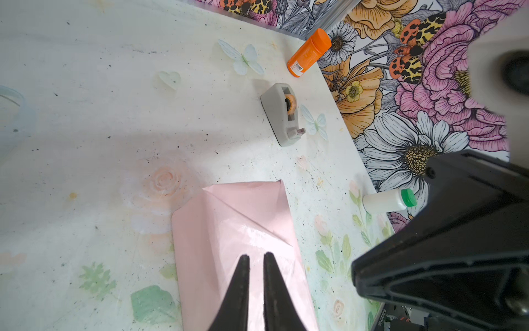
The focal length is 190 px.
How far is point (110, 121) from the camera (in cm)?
23.4
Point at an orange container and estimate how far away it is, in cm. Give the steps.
Pixel: (316, 45)
Opposite edges: (301, 46), (316, 60)
Apparent size = √((316 − 301)² + (60 − 46)²) = 21 px
Real size ≈ 5.1 cm
Distance from the camera = focal length × real size / apparent size = 190 × 5.1 / 21 = 46.1 cm
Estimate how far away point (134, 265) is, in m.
0.202
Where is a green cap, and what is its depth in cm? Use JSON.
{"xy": [406, 193], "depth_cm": 43.8}
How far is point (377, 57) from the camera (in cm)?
57.5
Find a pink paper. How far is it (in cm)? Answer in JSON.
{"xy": [234, 221], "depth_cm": 13.8}
